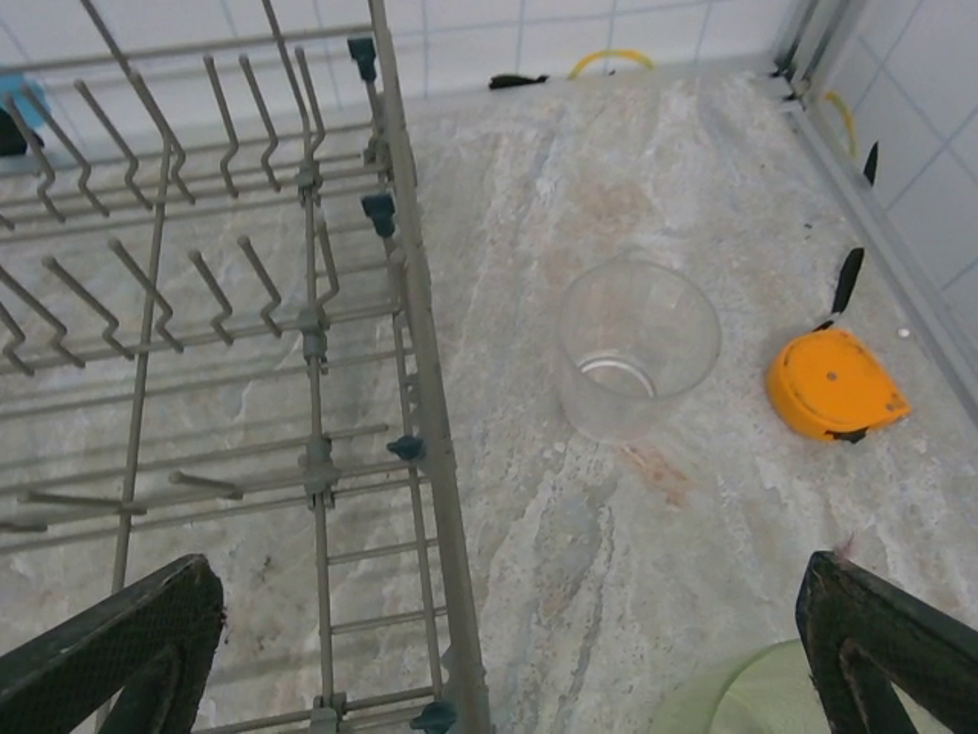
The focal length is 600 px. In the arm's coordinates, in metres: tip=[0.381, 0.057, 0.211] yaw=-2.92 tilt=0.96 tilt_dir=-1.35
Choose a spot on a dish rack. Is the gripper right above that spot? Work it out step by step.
Dish rack: pixel (69, 194)
Going straight down, the gripper lands at: (509, 659)
Gap right in the picture ≈ -0.278 m
Gap up in the picture ≈ 0.267 m
Picture right, in the arm's axes = (cos(yaw), sin(yaw)) = (cos(-2.92), sin(-2.92)) = (-0.976, -0.220)
Picture up, in the arm's axes = (-sin(yaw), cos(yaw)) = (0.220, -0.976)
Move = gap right × picture right + gap up × picture up = -0.278 × (-0.976, -0.220) + 0.267 × (0.220, -0.976) = (0.330, -0.199) m
Goal = tip + move = (0.381, 0.057) + (0.330, -0.199) = (0.711, -0.142) m
Length of the move = √(0.330² + (-0.199)²) = 0.385 m
Lined up (within 0.02 m)? 0.385 ≥ 0.02, so no
